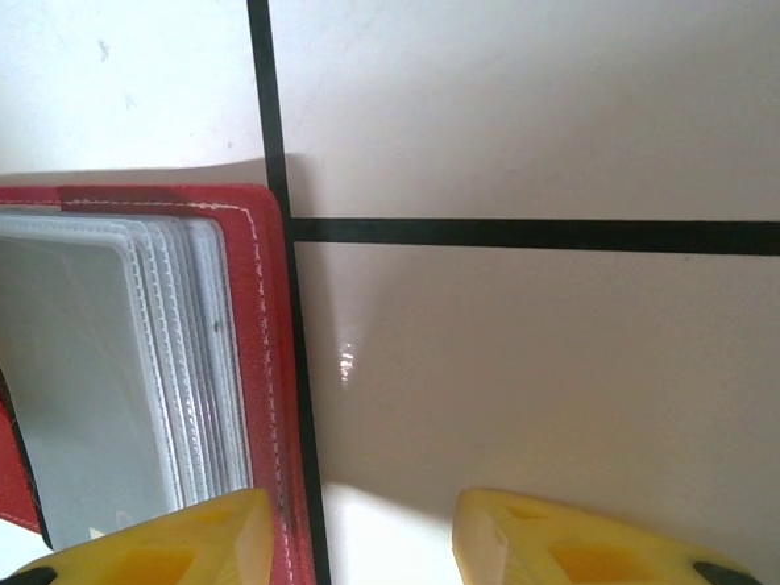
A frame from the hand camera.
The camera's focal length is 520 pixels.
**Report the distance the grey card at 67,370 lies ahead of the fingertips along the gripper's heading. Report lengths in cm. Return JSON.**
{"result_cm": 2.6}

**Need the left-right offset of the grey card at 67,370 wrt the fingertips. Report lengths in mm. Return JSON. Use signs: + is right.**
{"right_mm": -64}

